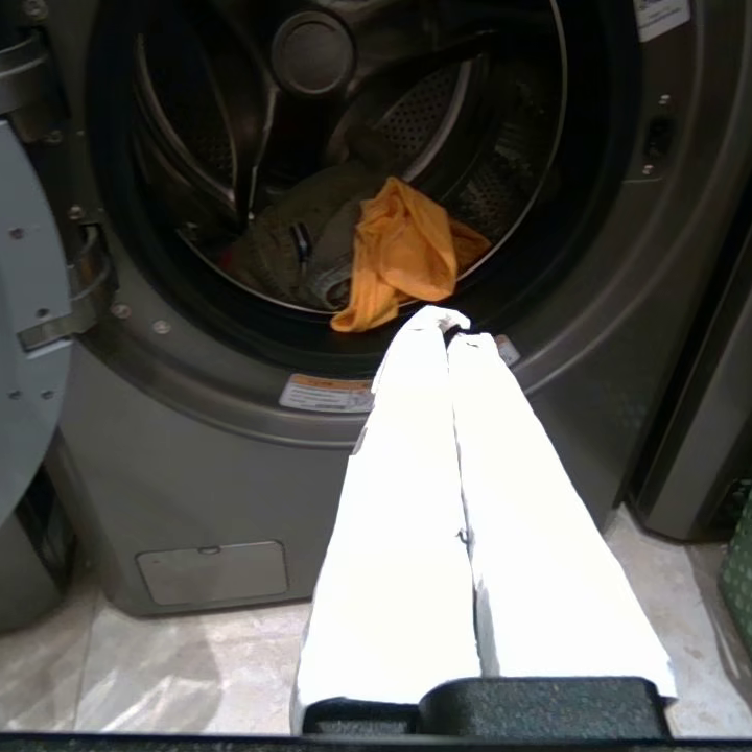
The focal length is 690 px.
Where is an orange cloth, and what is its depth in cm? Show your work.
Location: (417, 247)
Edges: (350, 331), (439, 206)
Apparent span = √((439 − 350)² + (331 − 206)²) = 153 px
True span ≈ 16.6 cm
Distance = focal length × true span ÷ apparent span = 690 × 16.6 ÷ 153 = 74.9 cm
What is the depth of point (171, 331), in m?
0.607
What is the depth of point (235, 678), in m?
0.815
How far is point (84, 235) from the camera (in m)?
0.532
